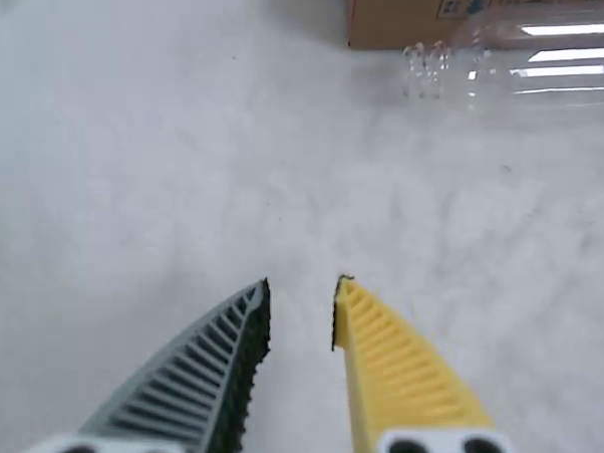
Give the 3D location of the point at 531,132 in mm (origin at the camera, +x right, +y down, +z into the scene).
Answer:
(95, -39, 188)

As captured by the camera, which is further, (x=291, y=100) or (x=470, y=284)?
(x=291, y=100)

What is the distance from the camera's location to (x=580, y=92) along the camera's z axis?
0.19 metres

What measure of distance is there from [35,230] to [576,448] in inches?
8.00

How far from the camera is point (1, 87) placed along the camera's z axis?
0.656 feet

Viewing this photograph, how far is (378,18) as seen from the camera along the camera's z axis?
17.4cm

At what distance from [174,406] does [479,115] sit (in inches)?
6.57

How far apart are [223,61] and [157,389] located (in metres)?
0.16

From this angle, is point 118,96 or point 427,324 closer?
point 427,324

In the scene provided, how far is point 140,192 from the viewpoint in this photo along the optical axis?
17.9 centimetres

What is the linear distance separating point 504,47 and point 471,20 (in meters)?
0.03

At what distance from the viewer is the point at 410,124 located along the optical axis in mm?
190

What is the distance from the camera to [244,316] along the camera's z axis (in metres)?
0.11

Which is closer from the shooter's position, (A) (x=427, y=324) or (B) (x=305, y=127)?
(A) (x=427, y=324)

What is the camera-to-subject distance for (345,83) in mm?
198

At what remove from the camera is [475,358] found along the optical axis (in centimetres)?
15.4

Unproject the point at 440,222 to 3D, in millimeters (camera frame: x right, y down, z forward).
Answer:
(53, -2, 173)
